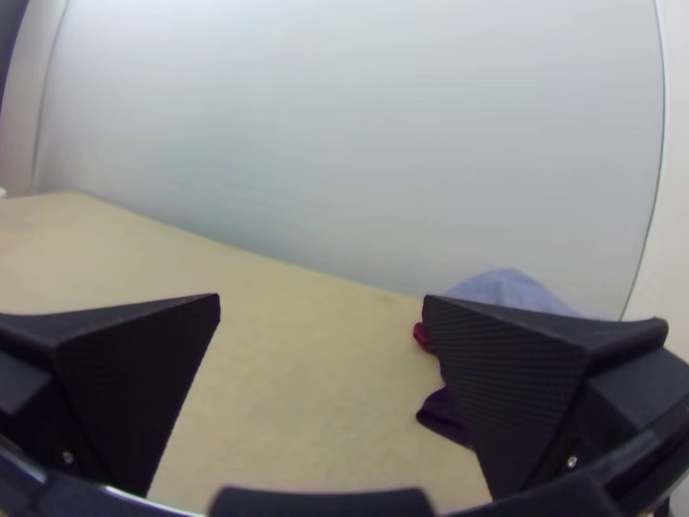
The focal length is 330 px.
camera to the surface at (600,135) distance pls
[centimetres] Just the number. 49.1
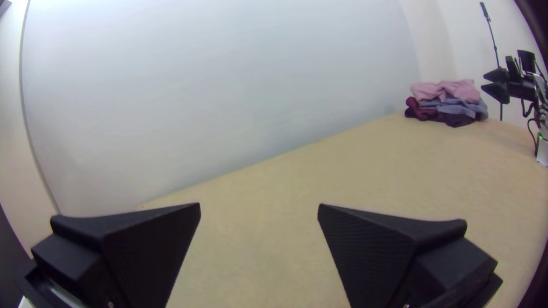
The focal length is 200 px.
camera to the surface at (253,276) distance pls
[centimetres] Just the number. 20.2
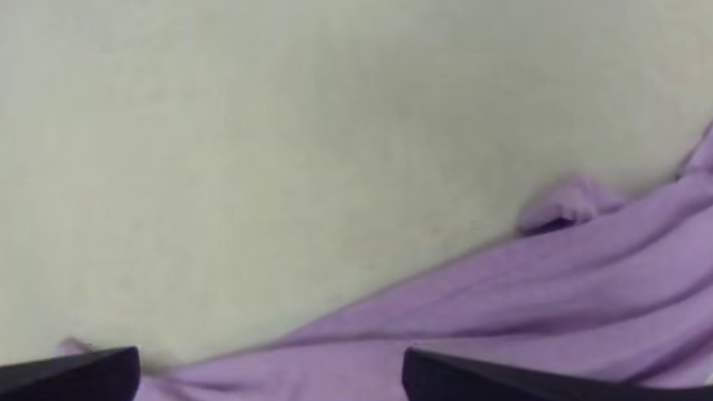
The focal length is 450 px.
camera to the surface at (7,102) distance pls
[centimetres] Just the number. 26.6
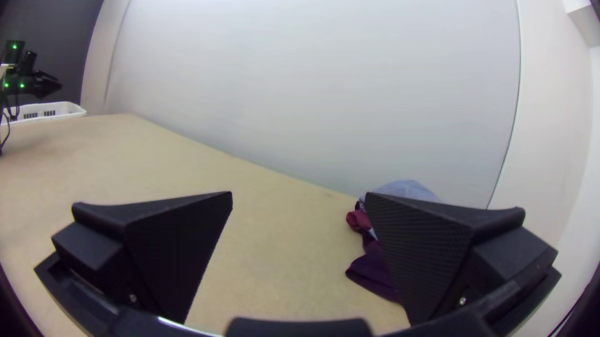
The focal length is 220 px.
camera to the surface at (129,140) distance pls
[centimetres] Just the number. 48.3
